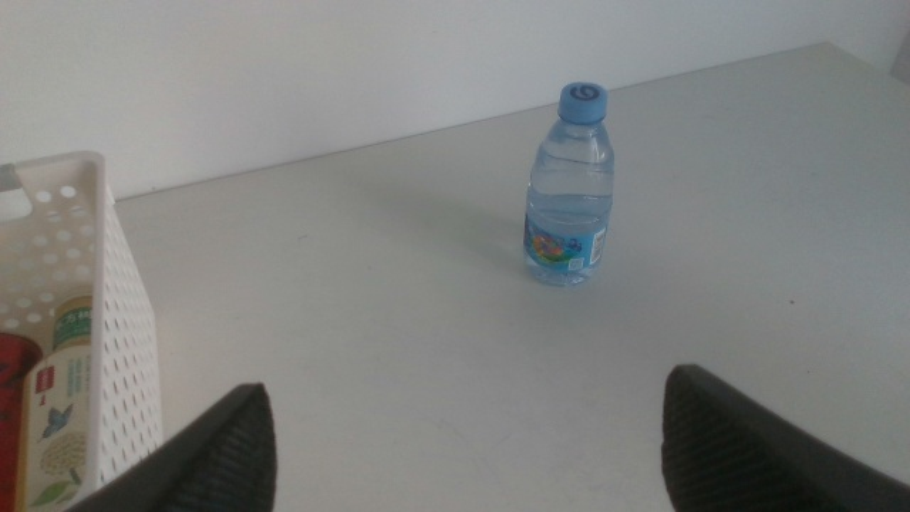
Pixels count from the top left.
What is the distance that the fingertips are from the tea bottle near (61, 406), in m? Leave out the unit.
0.349

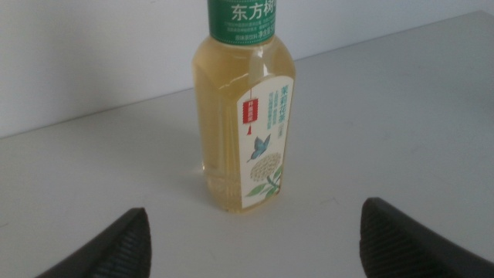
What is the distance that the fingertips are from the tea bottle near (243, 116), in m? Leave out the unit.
0.118

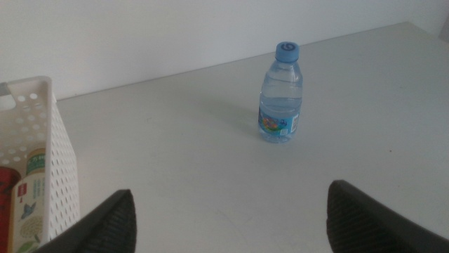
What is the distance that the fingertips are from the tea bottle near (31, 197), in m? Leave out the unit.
0.356

